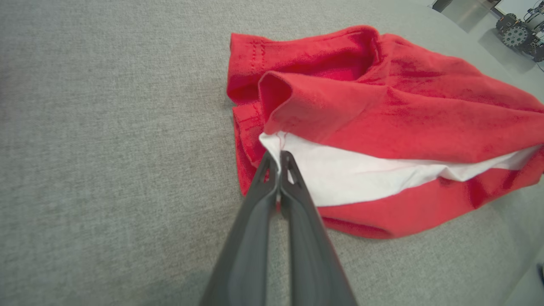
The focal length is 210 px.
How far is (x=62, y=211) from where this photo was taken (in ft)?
0.28

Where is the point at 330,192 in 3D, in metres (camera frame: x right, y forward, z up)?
(0.033, 0.114, -0.025)

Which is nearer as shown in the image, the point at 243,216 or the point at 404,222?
the point at 243,216

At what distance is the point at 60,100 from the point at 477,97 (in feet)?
0.88

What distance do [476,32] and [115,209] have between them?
322.5 cm

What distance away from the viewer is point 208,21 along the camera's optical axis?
169 millimetres

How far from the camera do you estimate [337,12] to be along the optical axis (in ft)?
0.82

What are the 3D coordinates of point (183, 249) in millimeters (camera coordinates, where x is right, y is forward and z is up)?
(-40, 93, -47)

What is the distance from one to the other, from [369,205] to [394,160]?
1.75 inches

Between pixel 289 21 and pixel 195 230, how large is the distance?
204 millimetres

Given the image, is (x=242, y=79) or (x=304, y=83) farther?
(x=242, y=79)

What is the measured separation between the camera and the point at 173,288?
0.09 m

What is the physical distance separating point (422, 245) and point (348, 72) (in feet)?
0.41

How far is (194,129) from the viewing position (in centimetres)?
11.9

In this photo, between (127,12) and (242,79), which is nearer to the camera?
(242,79)

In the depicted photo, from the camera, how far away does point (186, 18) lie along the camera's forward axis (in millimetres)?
164

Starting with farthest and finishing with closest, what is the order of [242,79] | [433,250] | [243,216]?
[433,250]
[242,79]
[243,216]

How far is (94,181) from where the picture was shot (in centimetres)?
9.3

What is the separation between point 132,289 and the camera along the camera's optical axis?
0.267ft

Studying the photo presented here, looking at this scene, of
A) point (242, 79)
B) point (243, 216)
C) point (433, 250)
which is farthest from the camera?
point (433, 250)

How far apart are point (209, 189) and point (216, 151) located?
2.2 cm

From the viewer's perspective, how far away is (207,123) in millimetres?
123

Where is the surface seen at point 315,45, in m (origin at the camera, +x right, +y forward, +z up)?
(0.025, 0.118, 0.058)
